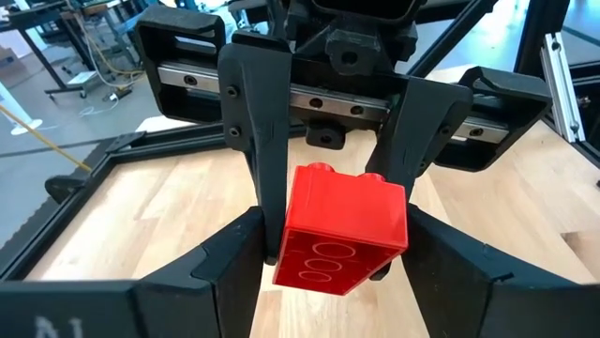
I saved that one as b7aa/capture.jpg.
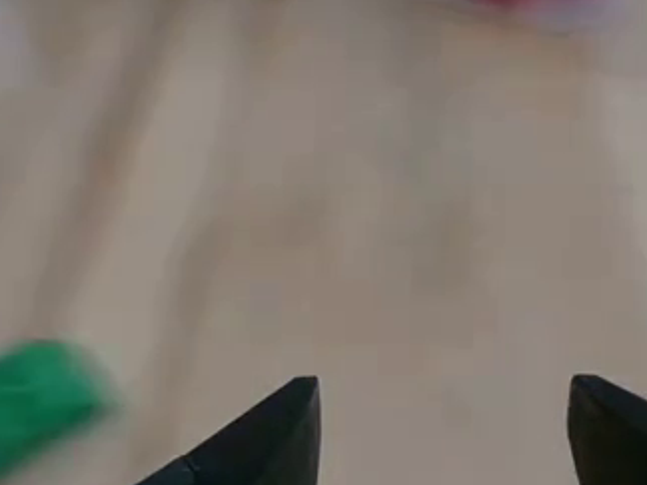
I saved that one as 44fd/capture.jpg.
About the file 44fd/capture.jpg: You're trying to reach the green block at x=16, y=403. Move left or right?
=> Left.
